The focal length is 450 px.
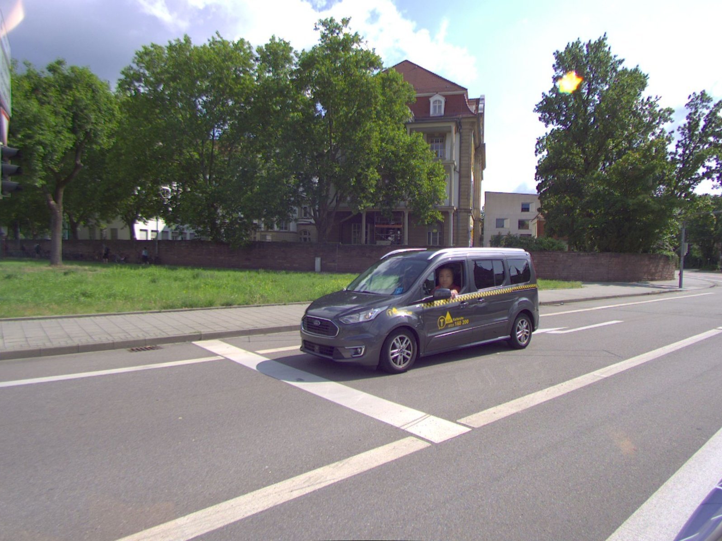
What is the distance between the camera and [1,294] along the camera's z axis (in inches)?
469

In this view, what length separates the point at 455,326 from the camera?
7013 millimetres

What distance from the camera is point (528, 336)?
27.0 ft

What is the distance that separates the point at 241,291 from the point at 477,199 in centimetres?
4688

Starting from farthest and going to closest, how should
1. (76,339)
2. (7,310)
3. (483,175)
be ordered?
(483,175) > (7,310) > (76,339)

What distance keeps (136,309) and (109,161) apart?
1387 inches

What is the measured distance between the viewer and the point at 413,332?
6570 mm

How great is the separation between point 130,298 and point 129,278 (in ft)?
17.9

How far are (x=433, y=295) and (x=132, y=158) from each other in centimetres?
3730

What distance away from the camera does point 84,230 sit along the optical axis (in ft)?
224

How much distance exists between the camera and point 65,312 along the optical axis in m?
10.0

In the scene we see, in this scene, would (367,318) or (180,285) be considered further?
(180,285)

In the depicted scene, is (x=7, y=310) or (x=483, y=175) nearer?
(x=7, y=310)

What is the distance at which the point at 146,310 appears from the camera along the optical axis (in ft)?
35.7

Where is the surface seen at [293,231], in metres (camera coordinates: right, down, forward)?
(-11.12, -6.29, 74.21)

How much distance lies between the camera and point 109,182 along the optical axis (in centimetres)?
3737

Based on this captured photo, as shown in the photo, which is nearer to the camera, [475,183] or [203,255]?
[203,255]

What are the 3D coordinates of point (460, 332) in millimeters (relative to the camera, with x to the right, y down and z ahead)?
(1564, 924, 6967)

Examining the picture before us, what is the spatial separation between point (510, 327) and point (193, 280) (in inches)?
527

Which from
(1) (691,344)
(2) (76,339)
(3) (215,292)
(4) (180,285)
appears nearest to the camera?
(2) (76,339)

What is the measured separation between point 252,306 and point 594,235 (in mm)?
39824

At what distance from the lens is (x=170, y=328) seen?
9011 mm

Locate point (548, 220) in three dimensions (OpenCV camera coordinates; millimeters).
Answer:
(27166, -6977, 64129)
